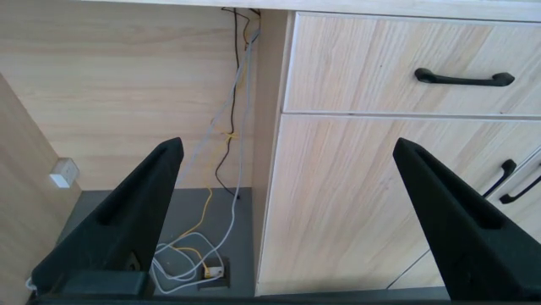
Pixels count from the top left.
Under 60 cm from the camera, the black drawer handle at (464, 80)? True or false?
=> true
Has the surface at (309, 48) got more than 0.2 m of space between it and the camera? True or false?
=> true
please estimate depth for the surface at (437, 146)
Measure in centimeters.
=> 42.8 cm.
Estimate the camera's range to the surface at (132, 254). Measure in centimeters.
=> Close to 8.5 cm.
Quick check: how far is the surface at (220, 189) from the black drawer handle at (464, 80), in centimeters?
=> The distance is about 104.8 cm.
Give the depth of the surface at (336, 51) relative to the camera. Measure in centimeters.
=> 31.4 cm.
